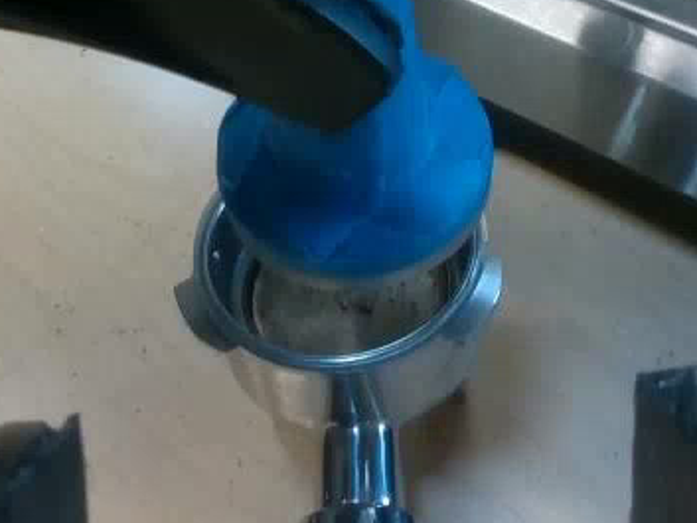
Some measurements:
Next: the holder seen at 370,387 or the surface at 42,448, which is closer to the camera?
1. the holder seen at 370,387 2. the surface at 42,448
2
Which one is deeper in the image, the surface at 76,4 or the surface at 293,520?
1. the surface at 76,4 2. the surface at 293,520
2
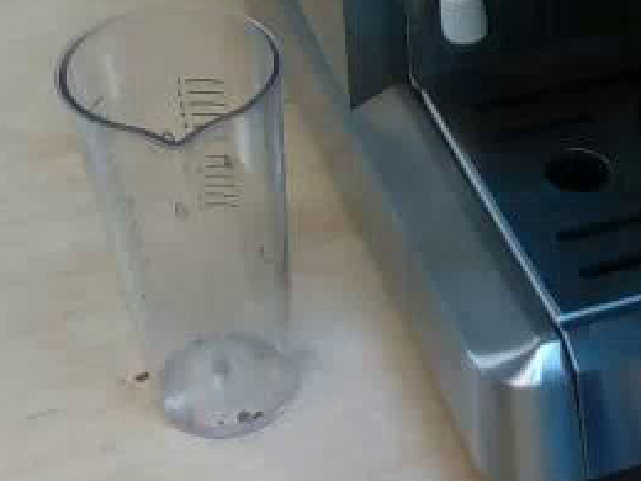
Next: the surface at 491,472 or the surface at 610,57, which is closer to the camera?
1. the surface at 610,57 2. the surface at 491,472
2
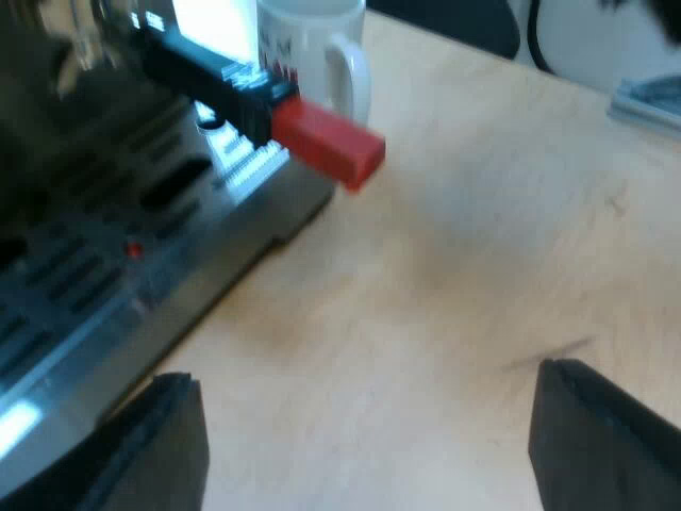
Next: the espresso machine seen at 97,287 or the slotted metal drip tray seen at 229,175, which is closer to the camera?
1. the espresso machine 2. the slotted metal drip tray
1
